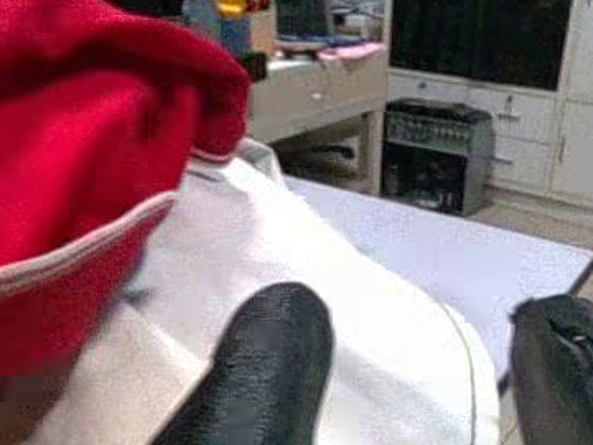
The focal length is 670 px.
In camera coordinates, the spot at pixel (x=12, y=117) has a depth of 21.9 cm.
In camera coordinates, the spot at pixel (x=455, y=444) has a depth of 27.3 cm.
In camera coordinates, the spot at pixel (x=475, y=419) has a depth of 27.9 cm.
In camera coordinates, the spot at pixel (x=310, y=223) has a depth of 35.2 cm.
In camera coordinates, the spot at pixel (x=196, y=73) has a depth of 28.8 cm.
In camera coordinates, the spot at pixel (x=305, y=269) has a depth of 31.3 cm.
The depth of the spot at pixel (x=364, y=348) is 28.7 cm.
distance from the spot at pixel (x=305, y=269) to the spot at pixel (x=196, y=73) is roughly 9.8 cm
